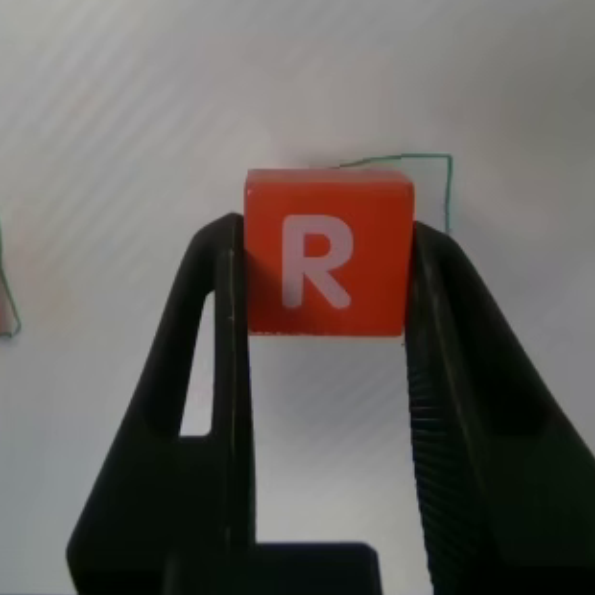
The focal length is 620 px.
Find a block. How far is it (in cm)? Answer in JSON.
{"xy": [327, 215], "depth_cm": 10.8}
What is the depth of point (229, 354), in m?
0.092
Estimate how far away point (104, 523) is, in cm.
6.9
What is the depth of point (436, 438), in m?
0.090
